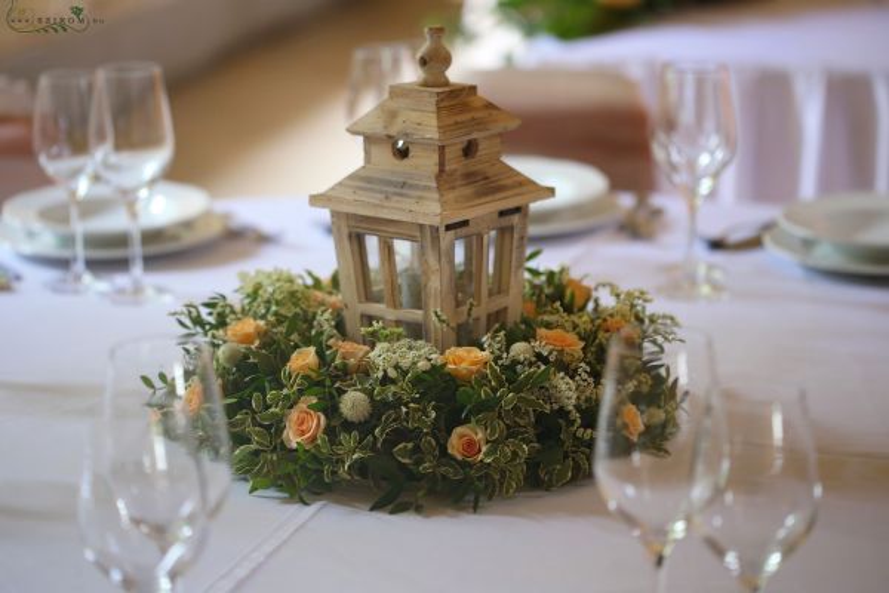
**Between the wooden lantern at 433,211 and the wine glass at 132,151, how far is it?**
49cm

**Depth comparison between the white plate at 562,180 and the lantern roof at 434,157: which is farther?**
the white plate

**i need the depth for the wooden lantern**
137cm

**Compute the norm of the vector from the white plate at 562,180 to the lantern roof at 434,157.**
67cm

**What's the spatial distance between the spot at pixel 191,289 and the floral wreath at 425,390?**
50cm

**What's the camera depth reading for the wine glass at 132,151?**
176cm

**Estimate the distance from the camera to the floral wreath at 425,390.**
136cm

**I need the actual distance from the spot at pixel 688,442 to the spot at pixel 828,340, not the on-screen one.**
54cm

